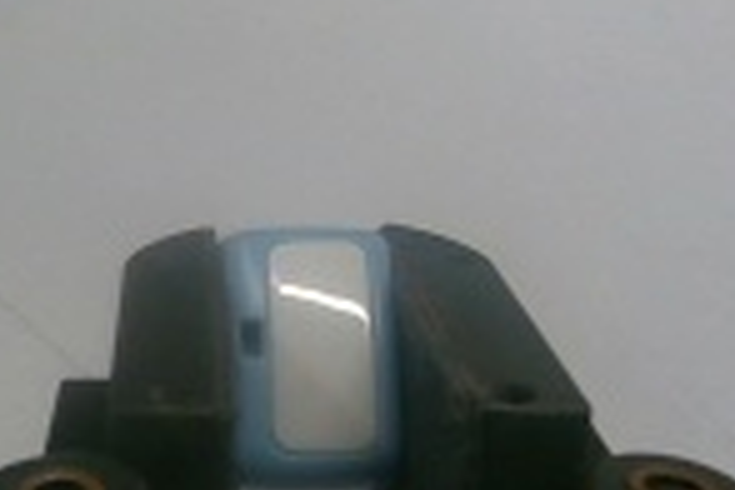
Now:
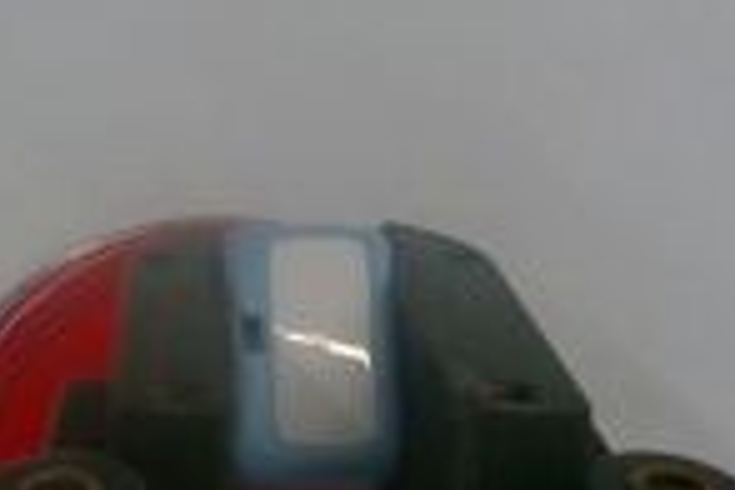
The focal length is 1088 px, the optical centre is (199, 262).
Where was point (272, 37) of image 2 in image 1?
[315, 223]
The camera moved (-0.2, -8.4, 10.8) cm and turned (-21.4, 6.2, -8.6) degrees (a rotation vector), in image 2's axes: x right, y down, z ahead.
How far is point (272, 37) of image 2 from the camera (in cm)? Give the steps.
Same point in image 1: (315, 223)
Lens distortion: small
Corrected for the turn = (315, 223) rotated by (21.4, -6.2, 8.6) degrees = (238, -196)
Shift in y = -196 - 37 = -233 px
Pixels from centre = -196 - 262 = -458 px
Depth = (focal length * move down - pixels from centre * move ahead) / shift = (1088 * (-8.4) - (-458) * 10.8) / (-233) = (-9139.2 - (-4946.4)) / (-233) = -4192.8 / (-233) = 18.0 cm
